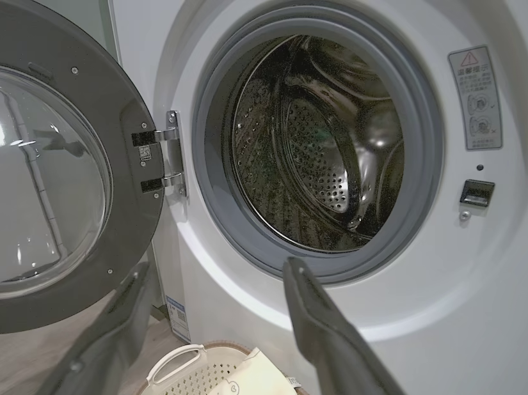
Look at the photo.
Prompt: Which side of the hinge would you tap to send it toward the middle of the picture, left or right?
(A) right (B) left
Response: (B)

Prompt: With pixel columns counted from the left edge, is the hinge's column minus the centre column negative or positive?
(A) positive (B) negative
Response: (B)

